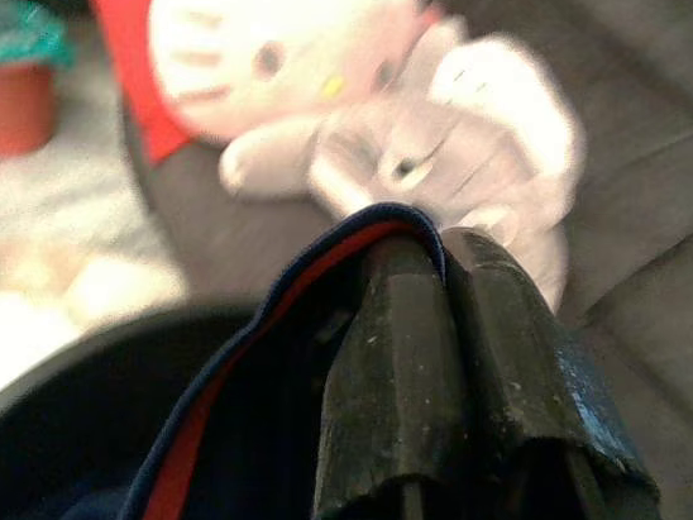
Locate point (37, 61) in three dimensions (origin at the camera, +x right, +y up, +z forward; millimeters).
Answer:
(-585, 376, 959)

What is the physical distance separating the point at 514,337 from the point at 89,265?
1.066 meters

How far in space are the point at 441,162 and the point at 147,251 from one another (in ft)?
2.420

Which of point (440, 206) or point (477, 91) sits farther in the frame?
point (477, 91)

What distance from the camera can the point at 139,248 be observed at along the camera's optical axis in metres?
1.048

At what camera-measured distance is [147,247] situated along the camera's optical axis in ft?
3.465

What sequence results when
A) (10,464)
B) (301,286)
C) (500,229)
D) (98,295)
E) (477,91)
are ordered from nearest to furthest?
(301,286)
(10,464)
(500,229)
(477,91)
(98,295)

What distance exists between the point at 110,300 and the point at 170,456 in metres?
0.940

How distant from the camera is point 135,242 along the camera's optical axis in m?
1.056

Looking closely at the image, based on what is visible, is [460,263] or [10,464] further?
[10,464]

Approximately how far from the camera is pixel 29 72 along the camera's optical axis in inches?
38.06

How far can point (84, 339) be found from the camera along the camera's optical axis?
0.702 ft

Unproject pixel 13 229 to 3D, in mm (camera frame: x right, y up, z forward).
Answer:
(-641, 59, 990)

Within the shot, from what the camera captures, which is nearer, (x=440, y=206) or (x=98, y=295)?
(x=440, y=206)

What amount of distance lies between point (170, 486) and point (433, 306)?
8.3cm

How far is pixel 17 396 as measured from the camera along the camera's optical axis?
20.1cm

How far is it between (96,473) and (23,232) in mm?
942

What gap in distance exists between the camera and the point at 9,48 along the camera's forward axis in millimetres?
932

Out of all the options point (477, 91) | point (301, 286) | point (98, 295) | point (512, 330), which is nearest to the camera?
point (512, 330)

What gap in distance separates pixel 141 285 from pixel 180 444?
0.958 meters

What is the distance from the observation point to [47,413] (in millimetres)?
206

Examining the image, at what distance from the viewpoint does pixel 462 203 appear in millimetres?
507

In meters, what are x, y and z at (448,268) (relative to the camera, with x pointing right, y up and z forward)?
(0.015, -0.001, 0.078)
